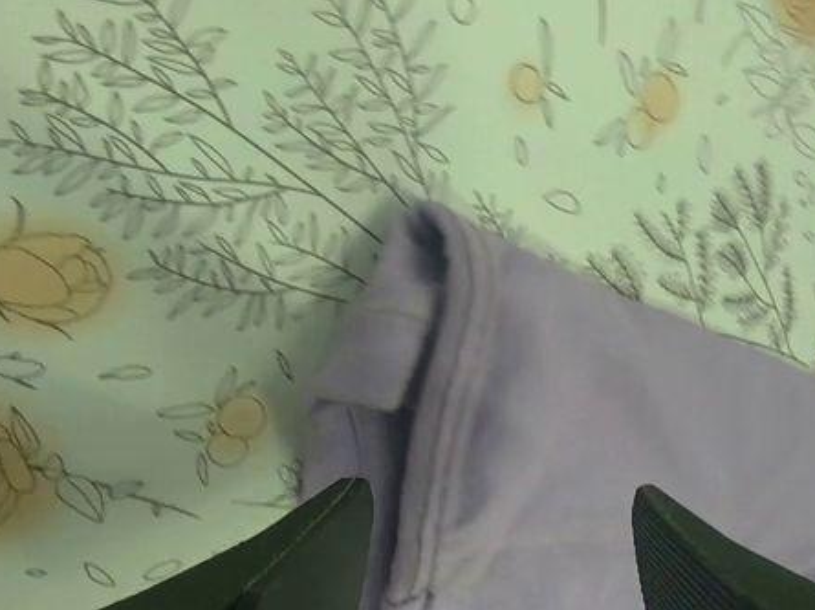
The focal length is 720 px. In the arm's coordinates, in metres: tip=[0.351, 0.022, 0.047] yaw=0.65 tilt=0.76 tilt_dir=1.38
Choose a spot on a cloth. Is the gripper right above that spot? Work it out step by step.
Cloth: at (502, 396)
Spot straight below the gripper: (431, 454)
Gap right in the image ≈ 0.020 m
Gap up in the image ≈ 0.010 m
Image right, in the arm's axes = (cos(yaw), sin(yaw)) = (cos(0.65), sin(0.65)) = (0.796, 0.605)
Image up, in the arm's axes = (-sin(yaw), cos(yaw)) = (-0.605, 0.796)
Move = gap right × image right + gap up × image up = 0.020 × (0.796, 0.605) + 0.010 × (-0.605, 0.796) = (0.010, 0.020) m
Goal = tip + move = (0.351, 0.022) + (0.010, 0.020) = (0.361, 0.042) m
Distance to move = √(0.010² + 0.020²) = 0.022 m
Lined up (within 0.02 m)? 0.022 ≥ 0.02, so no
